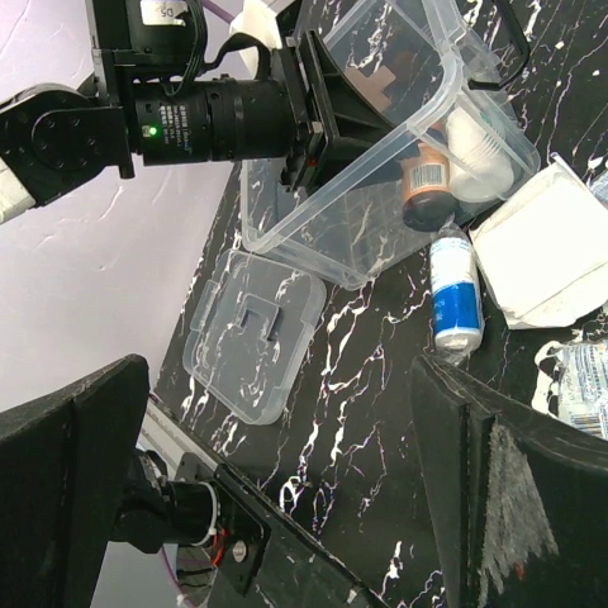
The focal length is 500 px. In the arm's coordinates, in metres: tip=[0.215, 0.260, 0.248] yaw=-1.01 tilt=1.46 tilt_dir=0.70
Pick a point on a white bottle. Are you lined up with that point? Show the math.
White bottle: at (454, 278)
Going straight down, the gripper lands at: (592, 462)
Gap right in the picture: about -0.050 m
Gap up in the picture: about 0.137 m
Picture right, in the arm's axes = (cos(yaw), sin(yaw)) = (cos(-1.01), sin(-1.01)) = (0.532, -0.847)
Picture up, in the arm's axes = (-sin(yaw), cos(yaw)) = (0.847, 0.532)
Move = gap right * picture right + gap up * picture up = -0.050 * (0.532, -0.847) + 0.137 * (0.847, 0.532) = (0.089, 0.115) m
New position = tip + move = (0.215, 0.260) + (0.089, 0.115) = (0.304, 0.375) m
Length of the move = sqrt(0.089^2 + 0.115^2) = 0.145 m
Lined up (within 0.02 m)? 0.145 >= 0.02, so no
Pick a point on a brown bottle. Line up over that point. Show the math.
Brown bottle: at (428, 203)
Going straight down, the gripper lands at: (592, 462)
Gap right in the picture: about -0.047 m
Gap up in the picture: about 0.195 m
Picture right, in the arm's axes = (cos(yaw), sin(yaw)) = (cos(-1.01), sin(-1.01)) = (0.532, -0.847)
Picture up, in the arm's axes = (-sin(yaw), cos(yaw)) = (0.847, 0.532)
Move = gap right * picture right + gap up * picture up = -0.047 * (0.532, -0.847) + 0.195 * (0.847, 0.532) = (0.140, 0.144) m
New position = tip + move = (0.215, 0.260) + (0.140, 0.144) = (0.355, 0.404) m
Length of the move = sqrt(0.140^2 + 0.144^2) = 0.201 m
Lined up to begin with (within 0.02 m)? 0.201 >= 0.02, so no
